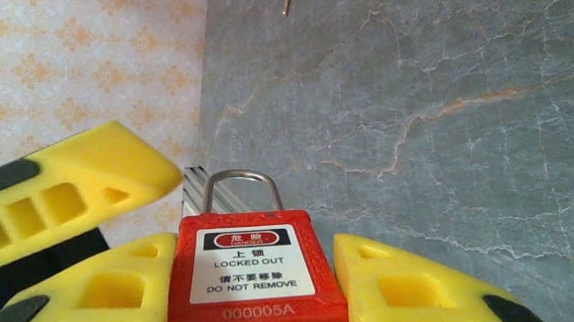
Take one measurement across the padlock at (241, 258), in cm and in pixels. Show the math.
Actual size ~ 3.2 cm
Opposite edges: (174, 258), (325, 258)
Size in the image = 325 - 174 = 151 px
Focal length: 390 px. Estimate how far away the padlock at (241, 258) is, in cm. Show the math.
Distance from the camera = focal length * actual size / size in the image = 390 * 3.2 / 151 = 8.3 cm
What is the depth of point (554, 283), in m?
0.186
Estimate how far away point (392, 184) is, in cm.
28.3
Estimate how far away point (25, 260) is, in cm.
13.9
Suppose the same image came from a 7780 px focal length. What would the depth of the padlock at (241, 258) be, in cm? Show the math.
Distance from the camera = focal length * actual size / size in the image = 7780 * 3.2 / 151 = 164.9 cm
